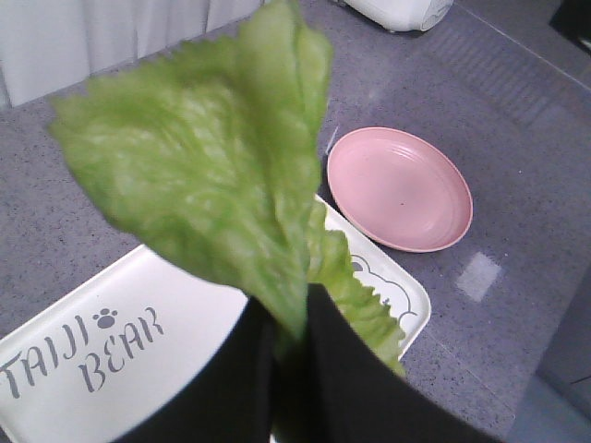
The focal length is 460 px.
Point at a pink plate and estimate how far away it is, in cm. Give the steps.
Location: (397, 188)
Opposite edges: (331, 150), (466, 230)
Size in the image = √((466 - 331)² + (230 - 150)²) = 157 px
Actual size ≈ 19.7 cm
Depth = focal length · actual size / size in the image = 460 · 19.7 / 157 = 57.7 cm
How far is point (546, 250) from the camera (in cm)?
61.5
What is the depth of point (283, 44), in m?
0.090
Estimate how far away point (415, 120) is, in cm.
71.4
